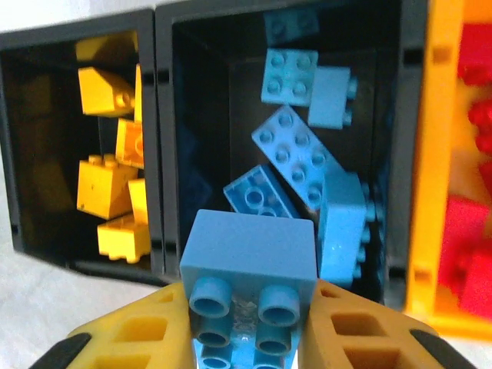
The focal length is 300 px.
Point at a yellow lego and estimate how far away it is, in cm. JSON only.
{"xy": [103, 196], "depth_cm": 23.0}
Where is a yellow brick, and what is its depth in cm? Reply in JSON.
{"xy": [137, 184], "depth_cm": 21.9}
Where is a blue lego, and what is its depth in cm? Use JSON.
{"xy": [250, 284], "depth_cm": 6.8}
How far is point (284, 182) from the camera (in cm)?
21.1
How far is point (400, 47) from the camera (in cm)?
11.7
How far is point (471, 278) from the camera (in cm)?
14.7
